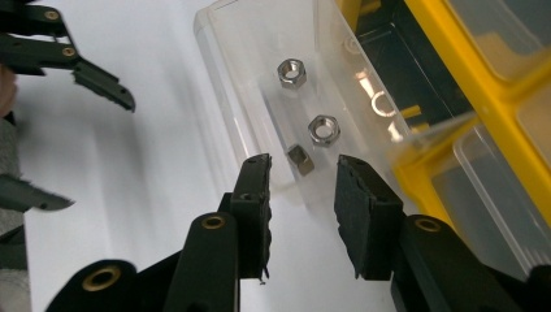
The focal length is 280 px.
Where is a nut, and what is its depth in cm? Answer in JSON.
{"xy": [291, 70], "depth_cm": 23.0}
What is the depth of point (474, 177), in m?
0.123
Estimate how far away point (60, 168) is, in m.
0.265
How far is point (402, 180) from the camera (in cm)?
20.2
